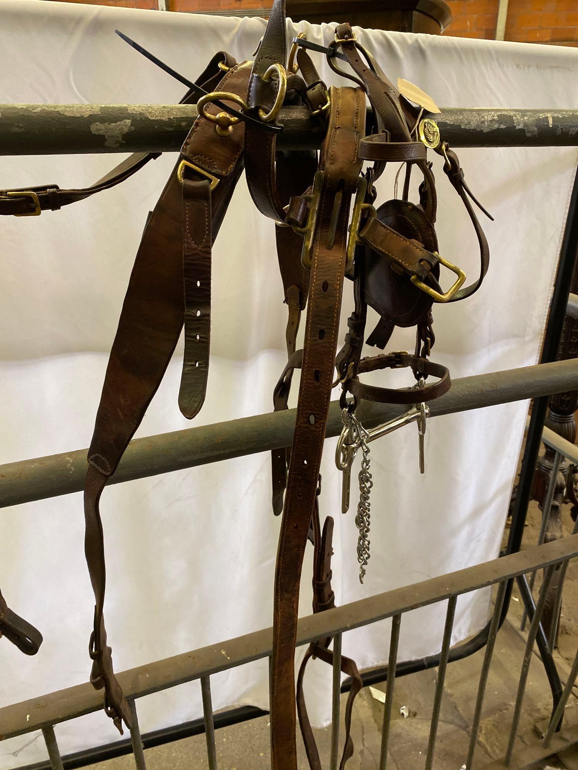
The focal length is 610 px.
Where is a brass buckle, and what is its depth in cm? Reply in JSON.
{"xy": [357, 221], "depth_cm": 72.9}
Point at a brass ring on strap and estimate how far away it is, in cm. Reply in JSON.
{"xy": [279, 91], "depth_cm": 65.1}
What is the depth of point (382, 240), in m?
0.739
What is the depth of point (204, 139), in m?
0.690
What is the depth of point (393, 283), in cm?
81.6
